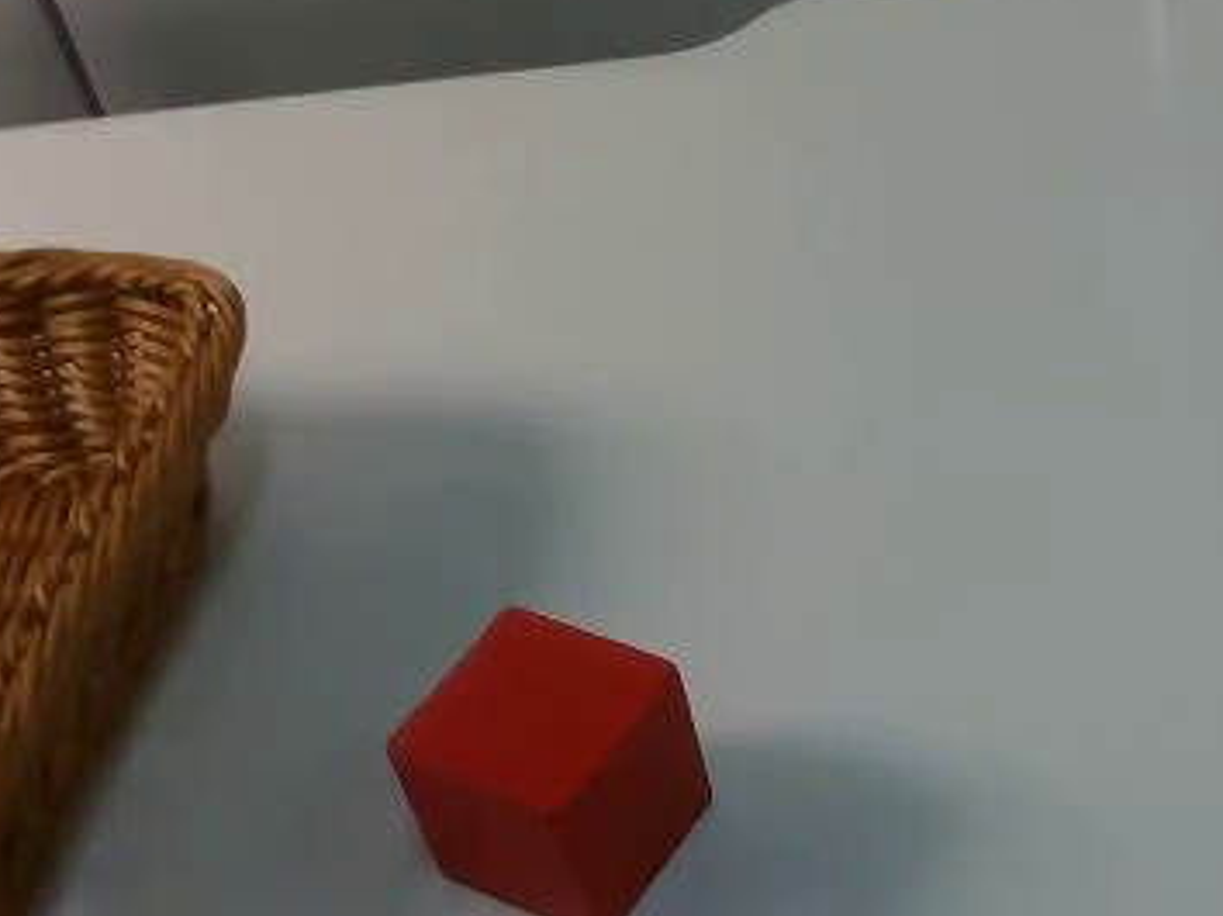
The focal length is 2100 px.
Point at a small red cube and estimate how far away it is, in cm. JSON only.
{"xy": [551, 772], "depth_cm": 46.7}
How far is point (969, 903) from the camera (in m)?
0.49
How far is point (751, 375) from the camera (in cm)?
62.6
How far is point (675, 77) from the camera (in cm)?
73.0
